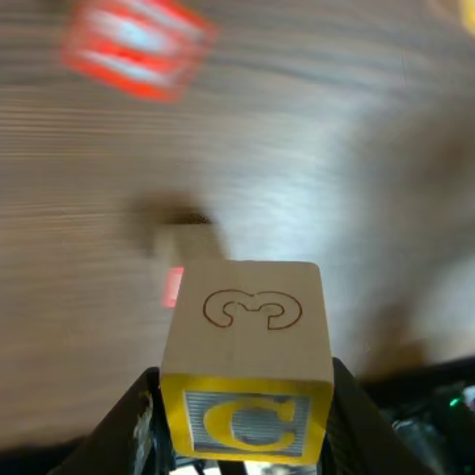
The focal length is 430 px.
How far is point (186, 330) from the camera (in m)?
0.08
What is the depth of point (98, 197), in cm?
19.6
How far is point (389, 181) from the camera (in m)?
0.24
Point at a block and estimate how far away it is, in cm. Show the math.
Position in the image: (247, 367)
Edge pixels: (163, 359), (331, 364)
Span in pixels = √((331 - 163)² + (364 - 359)²) = 168 px
Actual span ≈ 2.8 cm
Distance from the camera = focal length · actual span / span in pixels = 430 · 2.8 / 168 = 7.2 cm
